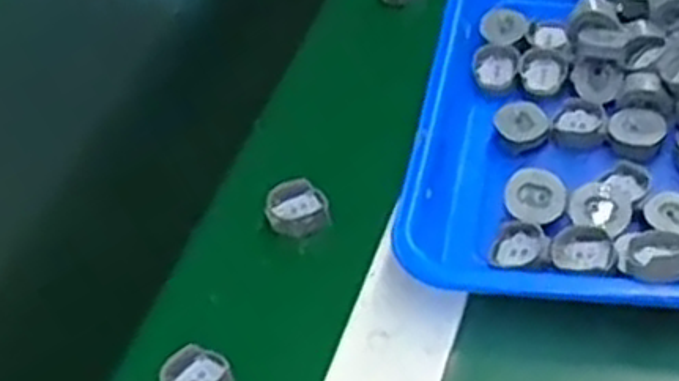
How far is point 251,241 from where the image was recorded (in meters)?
0.518

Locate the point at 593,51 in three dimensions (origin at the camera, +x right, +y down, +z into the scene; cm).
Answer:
(12.8, -7.1, 51.4)

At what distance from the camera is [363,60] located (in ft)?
1.994

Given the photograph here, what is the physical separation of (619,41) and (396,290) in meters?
0.177

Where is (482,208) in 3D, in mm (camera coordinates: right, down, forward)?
(69, 8, 492)

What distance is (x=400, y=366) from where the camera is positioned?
43.7cm

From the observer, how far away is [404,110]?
568mm

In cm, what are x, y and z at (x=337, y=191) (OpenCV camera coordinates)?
(0.0, 0.1, 53.7)

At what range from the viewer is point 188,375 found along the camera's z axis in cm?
45.7

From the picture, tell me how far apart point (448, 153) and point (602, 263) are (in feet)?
0.342

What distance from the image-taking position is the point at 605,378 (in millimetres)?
424

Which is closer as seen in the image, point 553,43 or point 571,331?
point 571,331

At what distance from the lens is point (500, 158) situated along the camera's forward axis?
507 mm

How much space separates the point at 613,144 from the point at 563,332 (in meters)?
0.110

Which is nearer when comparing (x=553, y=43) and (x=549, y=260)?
(x=549, y=260)

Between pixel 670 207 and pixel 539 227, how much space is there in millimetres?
62

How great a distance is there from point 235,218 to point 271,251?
0.026 meters

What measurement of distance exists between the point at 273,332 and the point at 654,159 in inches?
7.96

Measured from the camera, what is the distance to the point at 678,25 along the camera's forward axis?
529mm

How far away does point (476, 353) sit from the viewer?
434mm
